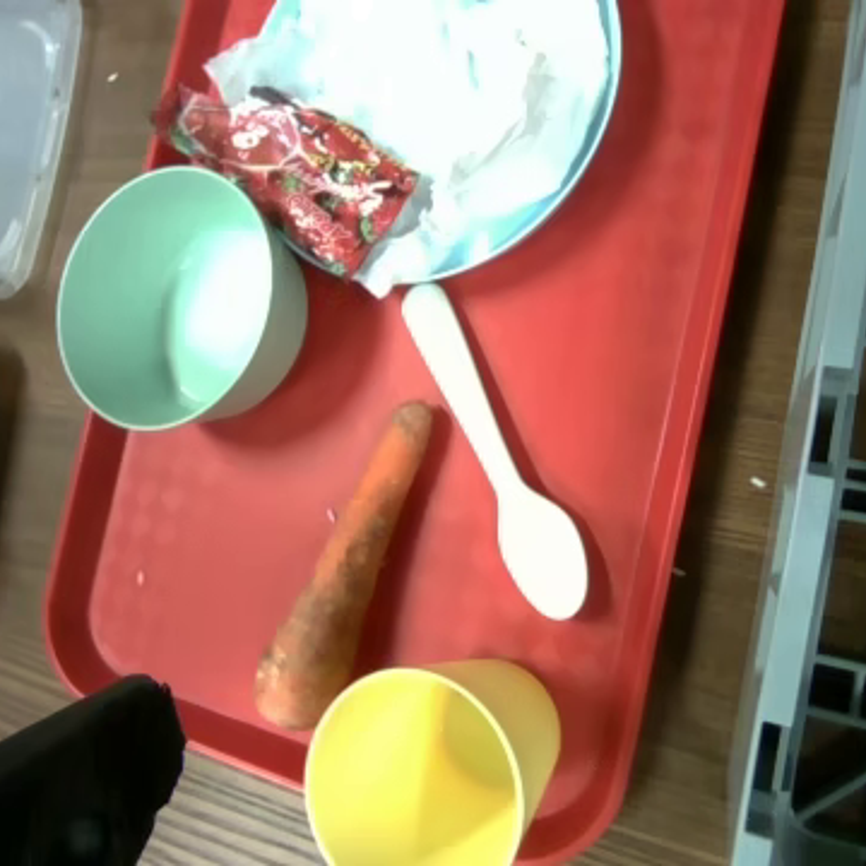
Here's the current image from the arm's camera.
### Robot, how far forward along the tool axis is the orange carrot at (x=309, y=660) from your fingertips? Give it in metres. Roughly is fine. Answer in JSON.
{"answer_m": 0.18}

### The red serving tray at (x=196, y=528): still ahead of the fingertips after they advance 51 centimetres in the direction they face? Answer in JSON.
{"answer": false}

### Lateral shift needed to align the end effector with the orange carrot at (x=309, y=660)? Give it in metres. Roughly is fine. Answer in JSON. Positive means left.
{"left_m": 0.09}

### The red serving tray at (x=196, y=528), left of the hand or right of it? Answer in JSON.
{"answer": "left"}

